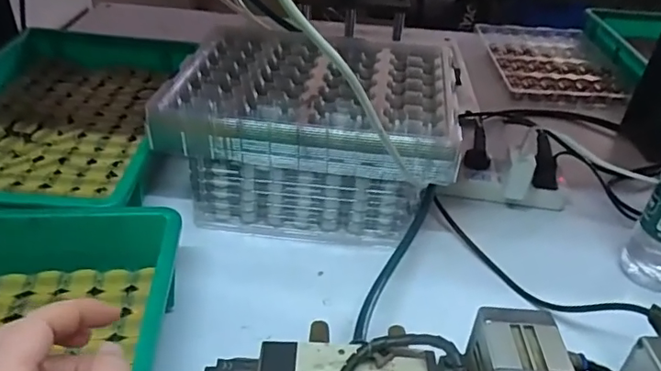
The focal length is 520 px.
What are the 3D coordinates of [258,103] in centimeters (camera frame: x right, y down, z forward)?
(-7.8, -8.9, 56.7)

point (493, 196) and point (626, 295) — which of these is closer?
point (626, 295)

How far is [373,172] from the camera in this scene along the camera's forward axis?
0.550 m

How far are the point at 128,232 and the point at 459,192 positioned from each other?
1.320 feet

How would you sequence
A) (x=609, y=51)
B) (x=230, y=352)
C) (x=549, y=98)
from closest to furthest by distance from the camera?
(x=230, y=352) → (x=549, y=98) → (x=609, y=51)

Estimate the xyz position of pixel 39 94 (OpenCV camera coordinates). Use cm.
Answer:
(-40.6, -12.7, 72.8)

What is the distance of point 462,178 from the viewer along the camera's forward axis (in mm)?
671

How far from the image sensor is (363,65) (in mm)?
652

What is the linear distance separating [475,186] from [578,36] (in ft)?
2.137

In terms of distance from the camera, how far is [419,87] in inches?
24.33

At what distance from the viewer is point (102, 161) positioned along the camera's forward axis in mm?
619

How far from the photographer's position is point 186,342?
465 mm

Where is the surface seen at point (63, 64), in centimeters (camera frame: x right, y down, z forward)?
(-40.9, -18.5, 80.1)

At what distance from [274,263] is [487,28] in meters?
0.825

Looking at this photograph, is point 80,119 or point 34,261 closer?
point 34,261

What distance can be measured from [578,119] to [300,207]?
546 millimetres

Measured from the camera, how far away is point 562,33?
1.131m

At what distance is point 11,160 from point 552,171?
25.58 inches

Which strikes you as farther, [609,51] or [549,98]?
[609,51]

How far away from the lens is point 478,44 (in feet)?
3.416

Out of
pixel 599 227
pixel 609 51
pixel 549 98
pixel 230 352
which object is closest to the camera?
pixel 230 352

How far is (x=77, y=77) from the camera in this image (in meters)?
0.780

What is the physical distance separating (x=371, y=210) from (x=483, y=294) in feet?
0.488
